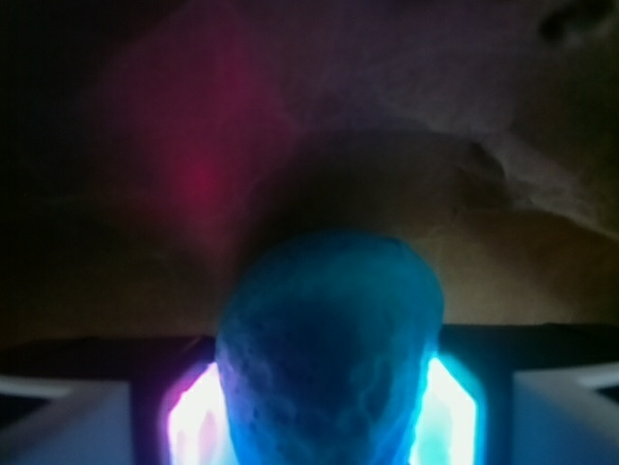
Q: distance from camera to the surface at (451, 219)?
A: Approximately 8.9 cm
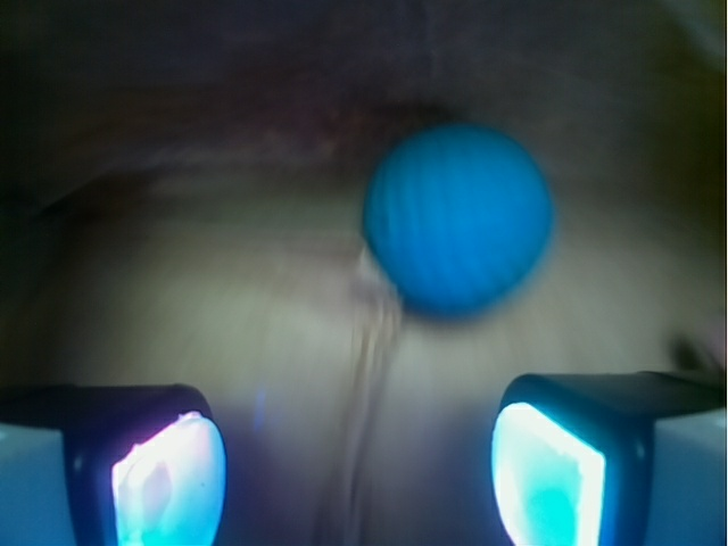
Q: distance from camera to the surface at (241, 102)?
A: Approximately 8.2 cm
